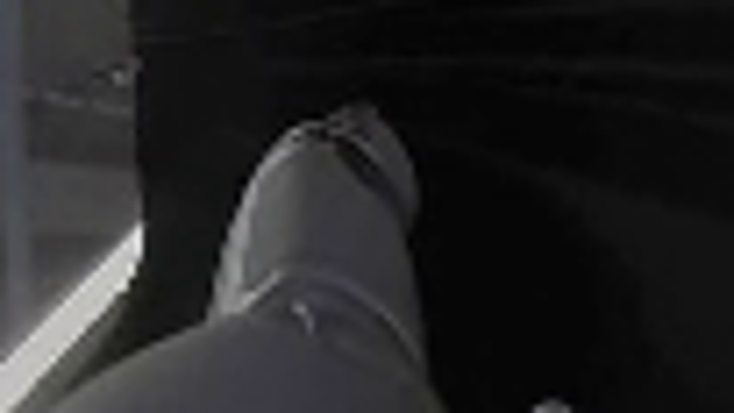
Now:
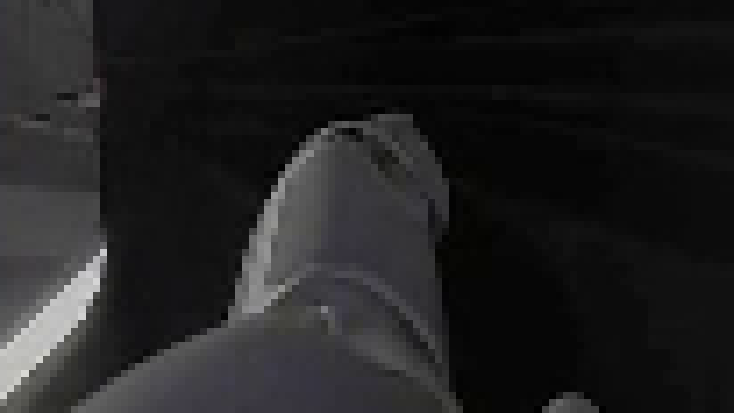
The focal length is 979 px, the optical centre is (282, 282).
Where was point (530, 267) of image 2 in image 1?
[577, 239]
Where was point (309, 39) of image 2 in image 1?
[349, 11]
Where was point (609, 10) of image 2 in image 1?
out of view
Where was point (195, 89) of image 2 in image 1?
[234, 63]
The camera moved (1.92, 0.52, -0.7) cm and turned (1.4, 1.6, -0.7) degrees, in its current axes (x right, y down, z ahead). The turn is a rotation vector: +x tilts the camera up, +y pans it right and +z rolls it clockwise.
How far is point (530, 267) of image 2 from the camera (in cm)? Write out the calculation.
Same point in image 1: (577, 239)
Lens distortion: too large to triangulate
Depth by eye ≈ 106.3 cm
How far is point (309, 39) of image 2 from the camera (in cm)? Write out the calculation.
Same point in image 1: (349, 11)
Lens distortion: too large to triangulate
Depth by eye ≈ 135.4 cm
